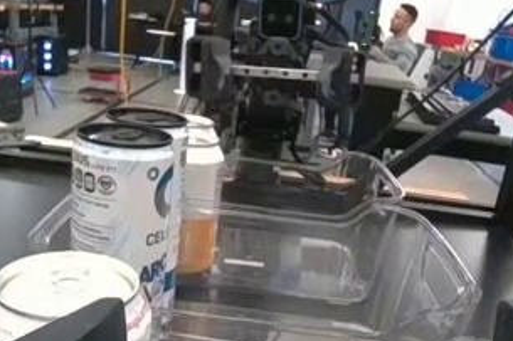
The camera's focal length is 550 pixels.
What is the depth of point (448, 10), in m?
3.298
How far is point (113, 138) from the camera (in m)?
0.298
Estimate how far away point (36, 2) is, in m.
3.460
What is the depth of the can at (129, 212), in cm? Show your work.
Physical size ≈ 5.2 cm
Edge pixels: (72, 209), (168, 215)
Size in pixels = √((168 − 72)² + (215 − 209)²) = 96 px
Distance = focal length × physical size ÷ size in pixels = 550 × 5.2 ÷ 96 = 29.8 cm
